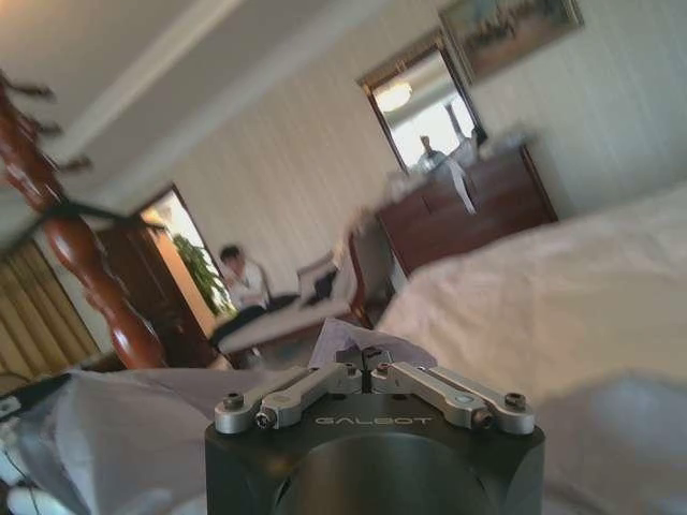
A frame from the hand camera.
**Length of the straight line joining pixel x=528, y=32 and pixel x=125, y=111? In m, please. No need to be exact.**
3.1 m or so.

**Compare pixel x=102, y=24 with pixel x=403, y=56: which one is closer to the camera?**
pixel x=102, y=24

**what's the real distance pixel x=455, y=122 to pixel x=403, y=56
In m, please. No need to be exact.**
Looks like 0.7 m.

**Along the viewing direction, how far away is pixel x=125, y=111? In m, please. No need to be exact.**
3.4 m, roughly.

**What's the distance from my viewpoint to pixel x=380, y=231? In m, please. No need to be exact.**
3.6 m from the camera.

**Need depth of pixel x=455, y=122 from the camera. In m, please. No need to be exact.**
Looks like 3.3 m.

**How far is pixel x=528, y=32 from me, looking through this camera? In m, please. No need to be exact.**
I'd say 3.0 m.

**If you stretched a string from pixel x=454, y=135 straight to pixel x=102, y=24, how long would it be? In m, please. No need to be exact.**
approx 2.5 m

